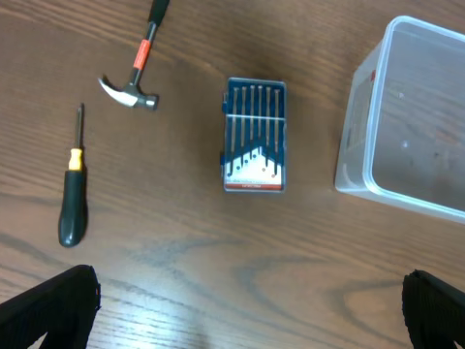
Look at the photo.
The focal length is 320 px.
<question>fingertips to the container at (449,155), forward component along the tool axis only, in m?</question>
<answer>0.308 metres</answer>
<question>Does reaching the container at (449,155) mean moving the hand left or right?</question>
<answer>right</answer>
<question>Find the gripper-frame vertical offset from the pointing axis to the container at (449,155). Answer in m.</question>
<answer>down by 0.085 metres</answer>
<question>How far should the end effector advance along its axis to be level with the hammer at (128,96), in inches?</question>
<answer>10.9 inches</answer>
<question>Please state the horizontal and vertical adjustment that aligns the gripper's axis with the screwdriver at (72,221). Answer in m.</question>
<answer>left by 0.179 metres / down by 0.106 metres</answer>
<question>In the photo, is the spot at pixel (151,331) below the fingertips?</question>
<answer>yes</answer>
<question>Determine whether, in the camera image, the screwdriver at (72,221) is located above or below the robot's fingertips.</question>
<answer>above</answer>
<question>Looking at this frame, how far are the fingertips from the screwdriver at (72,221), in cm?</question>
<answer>28.0 centimetres</answer>
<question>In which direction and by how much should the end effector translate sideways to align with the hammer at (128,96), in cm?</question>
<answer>left by 13.6 centimetres</answer>
